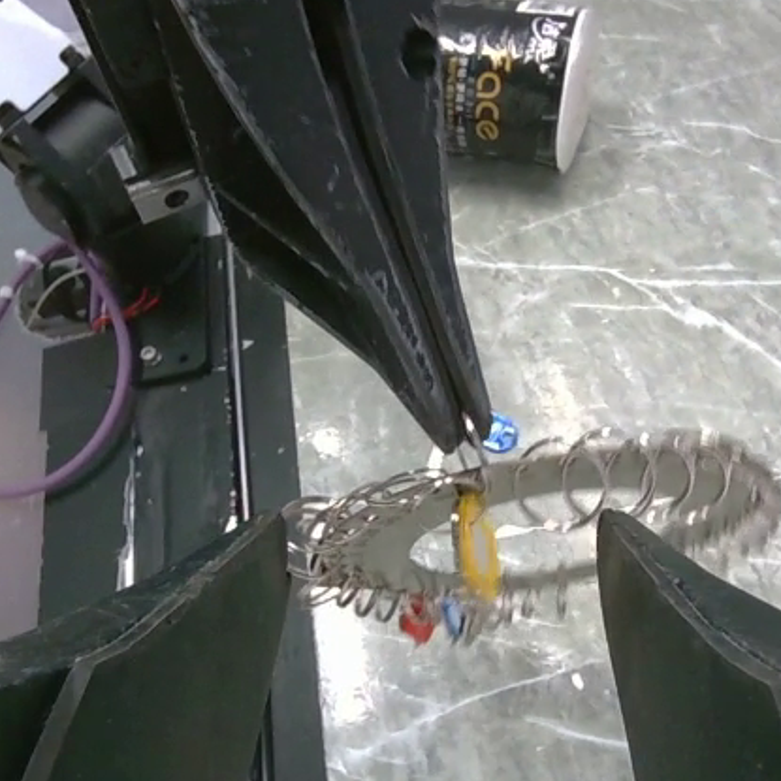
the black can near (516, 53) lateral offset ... right by 33 millimetres
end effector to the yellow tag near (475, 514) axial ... 19 millimetres
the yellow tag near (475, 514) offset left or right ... right by 7 millimetres
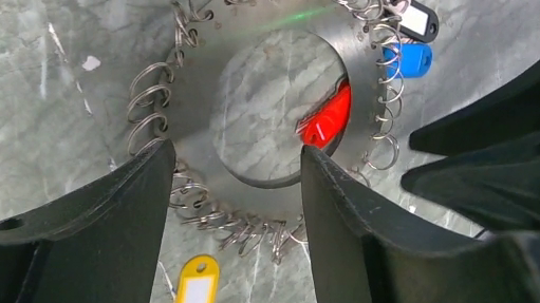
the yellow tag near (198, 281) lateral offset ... left by 22 millimetres
